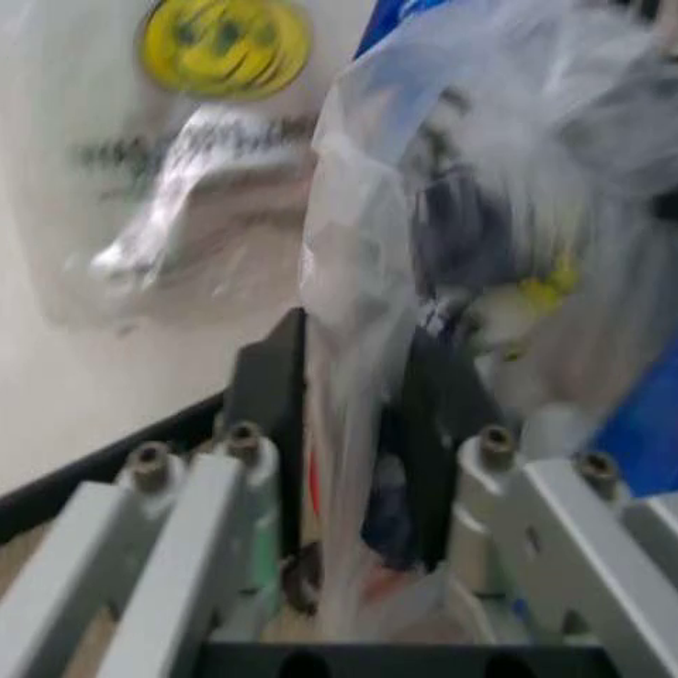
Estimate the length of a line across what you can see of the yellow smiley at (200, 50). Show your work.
Actual size: about 13.0 cm
Edge pixels: (140, 50), (308, 50)
Apparent size = 308 - 140 = 168 px
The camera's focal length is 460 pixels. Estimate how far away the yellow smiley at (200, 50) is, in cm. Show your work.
Depth = focal length * actual size / apparent size = 460 * 13.0 / 168 = 35.6 cm
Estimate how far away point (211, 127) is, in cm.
37.8
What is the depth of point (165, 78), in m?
0.358
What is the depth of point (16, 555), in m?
0.510
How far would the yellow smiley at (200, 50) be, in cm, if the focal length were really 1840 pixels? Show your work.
Depth = focal length * actual size / apparent size = 1840 * 13.0 / 168 = 142.4 cm
